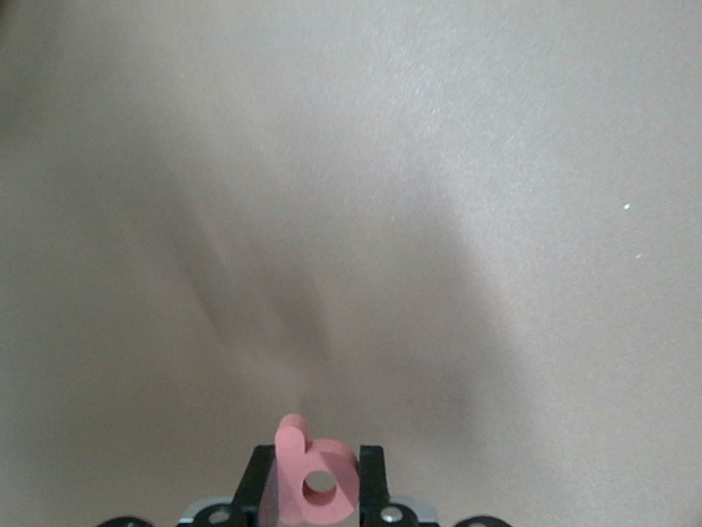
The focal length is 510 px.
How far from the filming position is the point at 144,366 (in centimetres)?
20.6

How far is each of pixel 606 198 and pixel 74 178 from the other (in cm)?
20.1

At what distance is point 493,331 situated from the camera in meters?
0.192

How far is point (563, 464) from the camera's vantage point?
19.7 cm

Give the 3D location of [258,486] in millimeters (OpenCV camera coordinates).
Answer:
(-24, 59, 132)

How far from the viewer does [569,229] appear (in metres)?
0.186

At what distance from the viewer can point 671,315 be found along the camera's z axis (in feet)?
0.611

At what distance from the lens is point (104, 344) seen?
0.678 ft

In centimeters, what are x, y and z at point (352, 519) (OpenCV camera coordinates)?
(0.1, 10.6, 20.7)

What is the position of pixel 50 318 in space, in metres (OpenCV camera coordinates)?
(-0.124, 0.023, 0.207)

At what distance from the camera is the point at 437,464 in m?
0.201

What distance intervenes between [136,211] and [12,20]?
0.274 feet

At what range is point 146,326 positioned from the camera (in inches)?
8.03

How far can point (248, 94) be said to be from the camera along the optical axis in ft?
0.622

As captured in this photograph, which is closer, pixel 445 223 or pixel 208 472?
pixel 445 223

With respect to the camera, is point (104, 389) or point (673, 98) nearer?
point (673, 98)

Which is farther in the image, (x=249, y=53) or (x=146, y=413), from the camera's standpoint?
(x=146, y=413)

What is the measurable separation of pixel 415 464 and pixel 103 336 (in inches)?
5.39

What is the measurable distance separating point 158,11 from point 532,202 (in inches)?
6.04

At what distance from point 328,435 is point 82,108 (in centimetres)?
15.9

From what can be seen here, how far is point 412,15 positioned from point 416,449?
0.163 meters
